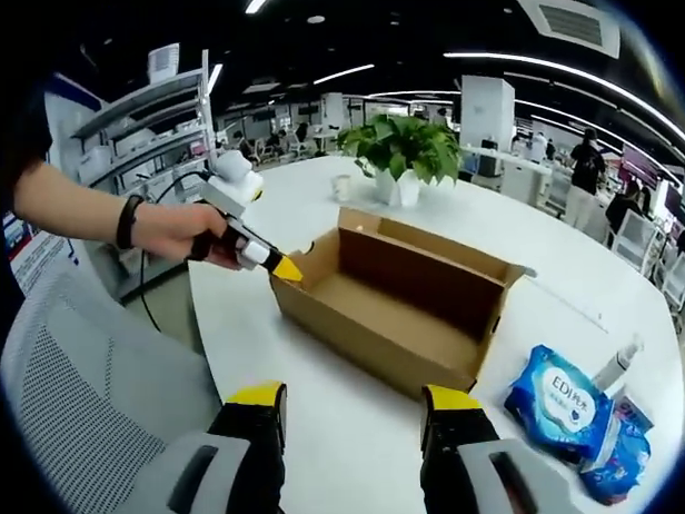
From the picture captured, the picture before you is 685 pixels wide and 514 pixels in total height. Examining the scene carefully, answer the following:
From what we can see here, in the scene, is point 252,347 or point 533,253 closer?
point 252,347

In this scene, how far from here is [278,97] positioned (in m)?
5.017

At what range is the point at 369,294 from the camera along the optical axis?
387mm

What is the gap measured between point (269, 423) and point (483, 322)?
0.323 metres

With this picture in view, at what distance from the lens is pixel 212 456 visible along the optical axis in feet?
0.140

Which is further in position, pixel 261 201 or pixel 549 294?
pixel 261 201

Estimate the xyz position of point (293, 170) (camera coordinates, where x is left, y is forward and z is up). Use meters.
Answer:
(0.307, 1.370, 0.536)

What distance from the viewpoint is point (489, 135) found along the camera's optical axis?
155.42 inches

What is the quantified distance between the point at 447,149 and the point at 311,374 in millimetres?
664

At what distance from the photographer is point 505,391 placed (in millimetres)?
210

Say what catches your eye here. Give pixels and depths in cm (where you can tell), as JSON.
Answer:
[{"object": "grey mesh chair", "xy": [66, 413]}, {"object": "slim bottle", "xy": [621, 364]}, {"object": "blue soft wipes pack", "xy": [565, 404]}, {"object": "box", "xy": [378, 313], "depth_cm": 35.0}]

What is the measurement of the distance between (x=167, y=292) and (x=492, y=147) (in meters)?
5.983

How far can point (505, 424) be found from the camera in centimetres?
17.2

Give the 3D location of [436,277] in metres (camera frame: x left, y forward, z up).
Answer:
(-0.137, 0.325, -0.029)

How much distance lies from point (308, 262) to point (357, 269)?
3.81 inches

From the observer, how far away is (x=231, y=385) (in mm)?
254

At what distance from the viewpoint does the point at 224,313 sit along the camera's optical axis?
372mm

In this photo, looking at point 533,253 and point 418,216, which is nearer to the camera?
point 533,253
